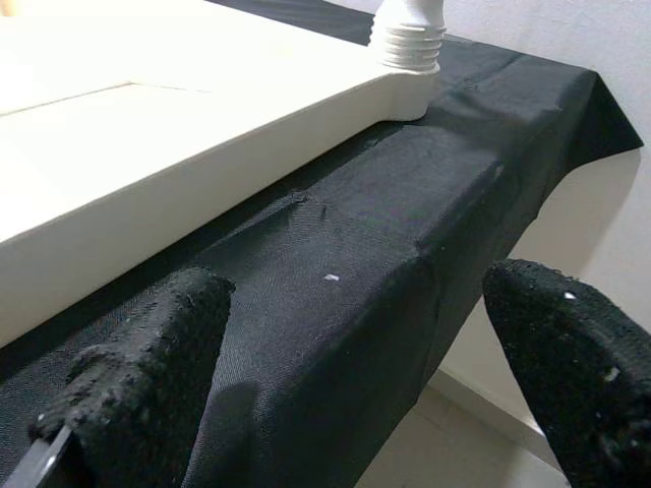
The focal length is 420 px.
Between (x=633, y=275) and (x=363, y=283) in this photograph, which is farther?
(x=633, y=275)

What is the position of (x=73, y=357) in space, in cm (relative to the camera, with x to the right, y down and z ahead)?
(-8.1, 3.6, 12.8)

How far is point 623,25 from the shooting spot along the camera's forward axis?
465mm

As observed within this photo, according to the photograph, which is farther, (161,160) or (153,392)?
(161,160)

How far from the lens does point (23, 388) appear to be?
0.391ft

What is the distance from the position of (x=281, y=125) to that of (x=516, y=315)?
0.149 metres

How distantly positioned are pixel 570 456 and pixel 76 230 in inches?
5.61

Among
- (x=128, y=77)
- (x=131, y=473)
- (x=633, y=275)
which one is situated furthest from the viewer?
(x=633, y=275)

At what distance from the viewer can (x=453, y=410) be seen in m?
0.880

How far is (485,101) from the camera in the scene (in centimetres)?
35.6

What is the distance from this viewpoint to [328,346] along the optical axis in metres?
0.140

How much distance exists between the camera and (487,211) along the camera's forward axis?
0.790ft

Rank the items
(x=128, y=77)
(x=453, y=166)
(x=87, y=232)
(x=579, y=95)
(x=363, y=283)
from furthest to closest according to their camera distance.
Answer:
(x=579, y=95)
(x=128, y=77)
(x=453, y=166)
(x=363, y=283)
(x=87, y=232)

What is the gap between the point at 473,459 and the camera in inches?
31.87

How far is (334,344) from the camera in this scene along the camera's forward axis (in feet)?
0.465

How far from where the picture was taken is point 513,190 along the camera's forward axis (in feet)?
0.902

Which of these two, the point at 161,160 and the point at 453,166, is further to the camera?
the point at 453,166

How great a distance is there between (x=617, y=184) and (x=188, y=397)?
0.613m

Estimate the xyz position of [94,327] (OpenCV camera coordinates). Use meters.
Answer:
(-0.080, 0.029, 0.137)

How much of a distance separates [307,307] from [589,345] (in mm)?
99

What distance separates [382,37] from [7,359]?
269 mm

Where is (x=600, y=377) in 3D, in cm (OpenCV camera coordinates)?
(4.2, 2.2, 6.5)

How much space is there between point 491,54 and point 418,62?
0.872ft
